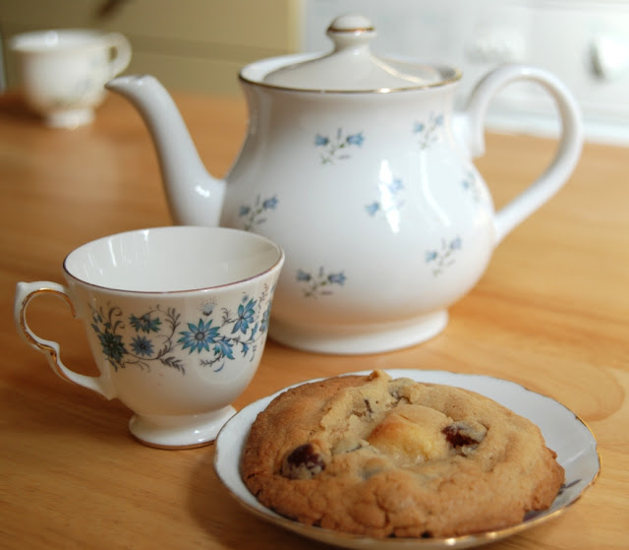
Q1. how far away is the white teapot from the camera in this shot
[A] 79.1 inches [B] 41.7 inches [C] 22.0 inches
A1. C

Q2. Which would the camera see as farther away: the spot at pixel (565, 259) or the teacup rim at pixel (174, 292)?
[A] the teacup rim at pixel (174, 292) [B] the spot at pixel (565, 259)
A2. B

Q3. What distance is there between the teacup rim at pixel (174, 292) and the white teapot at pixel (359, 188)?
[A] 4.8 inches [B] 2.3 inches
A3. A

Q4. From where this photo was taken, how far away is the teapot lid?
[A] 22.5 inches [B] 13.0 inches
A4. A

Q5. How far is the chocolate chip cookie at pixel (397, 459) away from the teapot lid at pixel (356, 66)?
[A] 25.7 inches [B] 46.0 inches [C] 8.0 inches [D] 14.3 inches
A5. C

